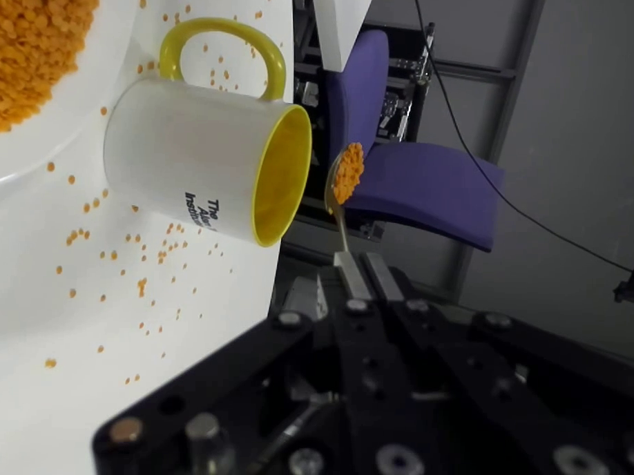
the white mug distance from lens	244 millimeters
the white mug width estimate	115 millimeters
